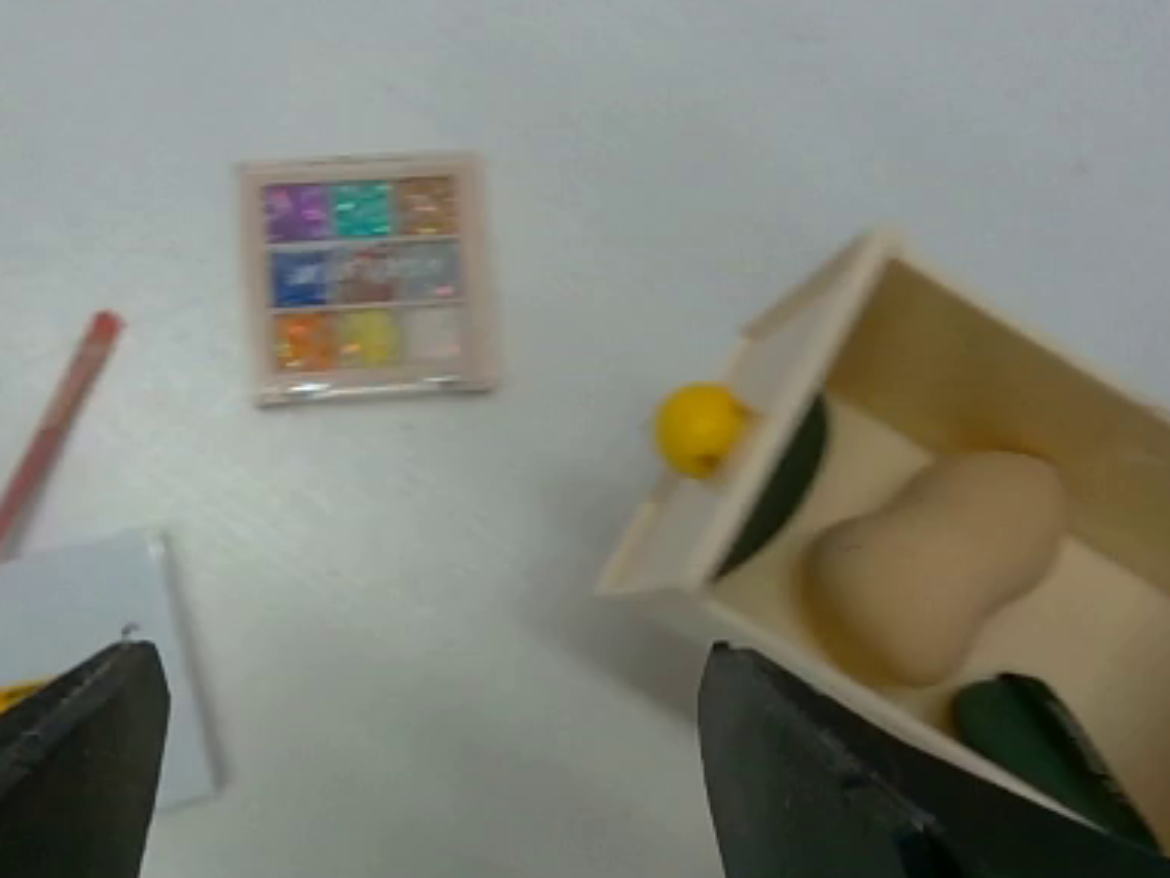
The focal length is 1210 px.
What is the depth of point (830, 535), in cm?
25.1
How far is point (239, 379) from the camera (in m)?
0.35
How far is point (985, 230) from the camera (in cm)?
37.2
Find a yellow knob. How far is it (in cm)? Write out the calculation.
Pixel: (702, 419)
Endpoints: (667, 458), (731, 394)
Apparent size = √((731 - 667)² + (458 - 394)²) = 91 px
Physical size ≈ 1.7 cm
Depth = focal length × physical size / apparent size = 1210 × 1.7 / 91 = 22.6 cm
